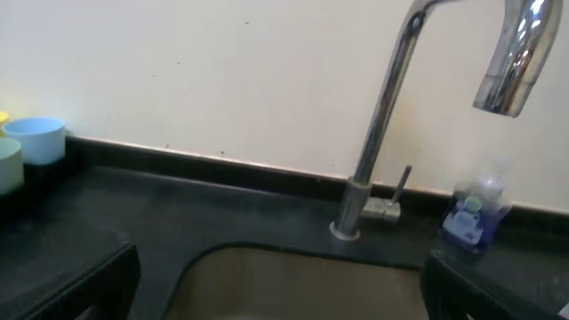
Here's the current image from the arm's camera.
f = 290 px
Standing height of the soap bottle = 12.1cm
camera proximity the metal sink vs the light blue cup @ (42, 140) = the metal sink
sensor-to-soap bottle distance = 46.9cm
